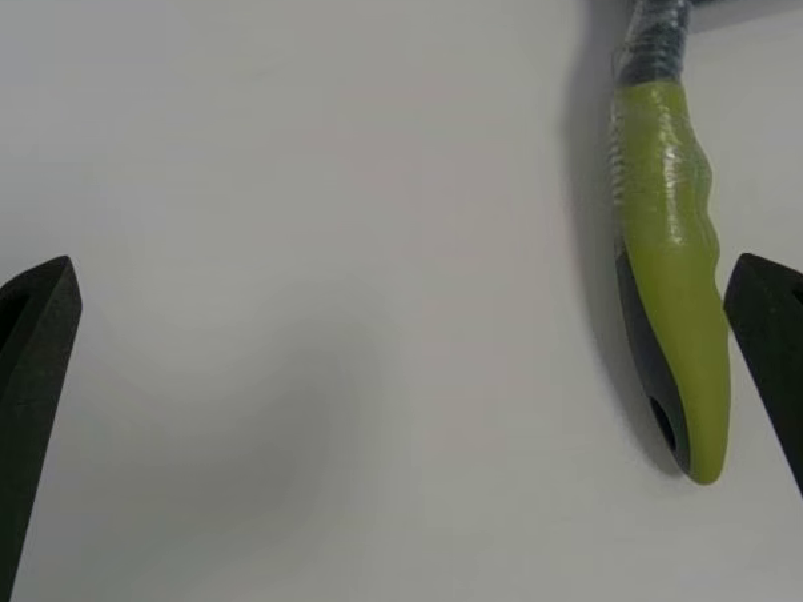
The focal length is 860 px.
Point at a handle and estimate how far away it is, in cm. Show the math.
Location: (665, 265)
Opposite edges: (649, 81), (690, 477)
Apparent span = √((690 - 649)² + (477 - 81)²) = 398 px
True span ≈ 11.3 cm
Depth = focal length · true span / apparent span = 860 · 11.3 / 398 = 24.4 cm
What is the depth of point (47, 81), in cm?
30.6
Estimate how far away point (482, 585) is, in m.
0.255
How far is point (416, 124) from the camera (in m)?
0.285
